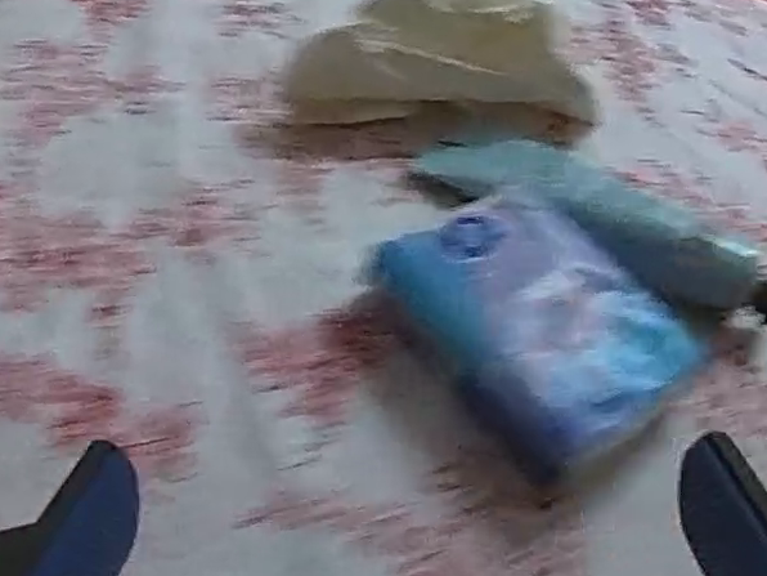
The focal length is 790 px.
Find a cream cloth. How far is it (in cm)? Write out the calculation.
Location: (444, 54)
Edge pixels: (310, 38), (570, 52)
Size in pixels = sqrt((570 - 310)^2 + (52 - 38)^2) = 260 px
Real size: about 8.3 cm
Distance = focal length * real size / size in pixels = 790 * 8.3 / 260 = 25.2 cm
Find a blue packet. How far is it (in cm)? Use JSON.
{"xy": [534, 338], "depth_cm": 17.6}
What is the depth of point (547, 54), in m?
0.25
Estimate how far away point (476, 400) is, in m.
0.18
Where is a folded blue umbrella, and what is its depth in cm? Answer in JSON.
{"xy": [624, 222], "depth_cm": 22.0}
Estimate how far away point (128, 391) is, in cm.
17.2
